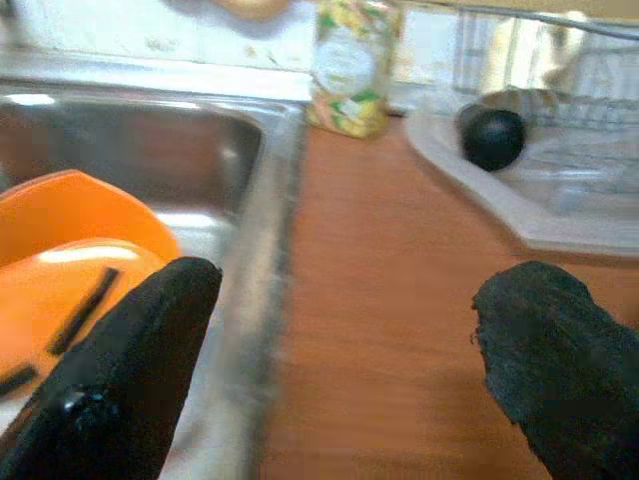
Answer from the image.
Operator: hey which is further back, point (x=226, y=31) or point (x=91, y=179)
Robot: point (x=226, y=31)
Operator: what is distance between point (x=563, y=398) and point (x=243, y=440)
Spell it out.
Robot: one hundred millimetres
Operator: If you measured straight from point (x=244, y=355) to point (x=91, y=179) with a ruler, what would you get? Spell it out.
Robot: three hundred thirteen millimetres
Operator: What's the straight distance from point (x=226, y=31) over to point (x=61, y=54)? Spell it out.
Robot: two hundred five millimetres
Operator: Which has the larger depth value, point (x=243, y=440) or point (x=563, y=398)?
Robot: point (x=243, y=440)
Operator: Who's closer to the camera, point (x=414, y=15) or point (x=244, y=355)?
Robot: point (x=244, y=355)
